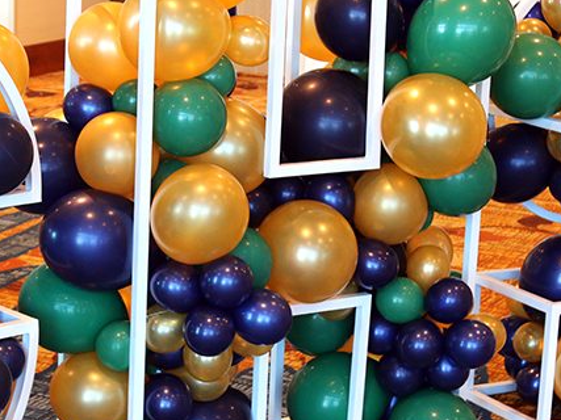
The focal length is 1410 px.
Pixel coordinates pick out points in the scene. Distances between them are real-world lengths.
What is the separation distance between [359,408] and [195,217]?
791 millimetres

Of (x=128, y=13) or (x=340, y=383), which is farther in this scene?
(x=340, y=383)

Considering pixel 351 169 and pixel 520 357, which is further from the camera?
pixel 520 357

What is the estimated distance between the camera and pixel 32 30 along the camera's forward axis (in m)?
9.03

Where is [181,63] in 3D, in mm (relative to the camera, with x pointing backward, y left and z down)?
(-2978, 209, -311)

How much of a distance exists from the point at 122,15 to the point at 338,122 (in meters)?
0.56

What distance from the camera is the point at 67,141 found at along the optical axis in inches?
123

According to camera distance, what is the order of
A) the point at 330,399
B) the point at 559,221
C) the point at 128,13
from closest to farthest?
the point at 128,13 < the point at 330,399 < the point at 559,221

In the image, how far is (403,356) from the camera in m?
3.48

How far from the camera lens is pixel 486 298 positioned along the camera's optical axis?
5.06 m

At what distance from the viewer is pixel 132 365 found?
3063 millimetres

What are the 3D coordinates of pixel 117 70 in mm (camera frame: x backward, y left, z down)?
(-3144, 366, -314)

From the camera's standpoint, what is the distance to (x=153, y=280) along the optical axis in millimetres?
3057

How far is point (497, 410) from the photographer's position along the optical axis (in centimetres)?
390

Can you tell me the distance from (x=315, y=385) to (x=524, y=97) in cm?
89

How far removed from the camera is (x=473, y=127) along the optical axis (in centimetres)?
319

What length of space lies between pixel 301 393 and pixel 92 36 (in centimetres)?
107

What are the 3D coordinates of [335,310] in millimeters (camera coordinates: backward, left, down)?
(-3445, -134, 246)

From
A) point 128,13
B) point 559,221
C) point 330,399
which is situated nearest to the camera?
point 128,13

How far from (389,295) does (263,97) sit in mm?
5329

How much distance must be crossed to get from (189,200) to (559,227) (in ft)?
11.8

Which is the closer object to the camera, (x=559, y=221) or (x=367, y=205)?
(x=367, y=205)

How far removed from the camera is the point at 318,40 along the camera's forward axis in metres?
3.50
